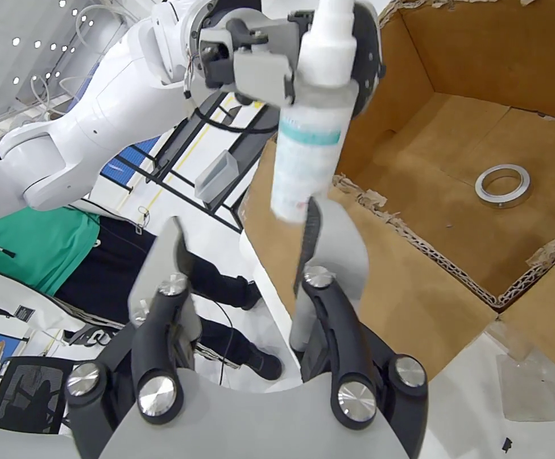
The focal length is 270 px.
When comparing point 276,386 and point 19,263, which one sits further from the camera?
point 276,386

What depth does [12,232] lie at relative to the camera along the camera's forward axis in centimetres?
60.1

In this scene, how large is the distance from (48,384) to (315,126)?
1720 millimetres

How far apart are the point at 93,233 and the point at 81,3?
5.937 m

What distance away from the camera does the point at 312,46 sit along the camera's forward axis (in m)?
0.117

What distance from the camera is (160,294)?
0.284ft

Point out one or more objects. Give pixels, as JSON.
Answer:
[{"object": "flat metal ring", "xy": [502, 184]}]

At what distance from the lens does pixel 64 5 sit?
12.921ft

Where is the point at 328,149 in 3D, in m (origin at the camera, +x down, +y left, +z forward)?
(-0.045, -0.027, 0.151)

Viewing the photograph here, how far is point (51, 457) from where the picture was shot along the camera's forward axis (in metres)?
0.256

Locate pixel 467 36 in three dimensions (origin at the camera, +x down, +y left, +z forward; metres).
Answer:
(-0.209, -0.207, 0.273)

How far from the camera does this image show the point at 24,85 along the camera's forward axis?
4.101m

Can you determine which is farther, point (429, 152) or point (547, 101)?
point (429, 152)

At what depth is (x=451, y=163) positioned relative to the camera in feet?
1.124

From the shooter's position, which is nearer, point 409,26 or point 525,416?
point 525,416

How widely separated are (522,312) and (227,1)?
0.285m

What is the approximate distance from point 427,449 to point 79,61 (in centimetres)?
635.5

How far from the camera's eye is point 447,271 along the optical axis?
0.510ft
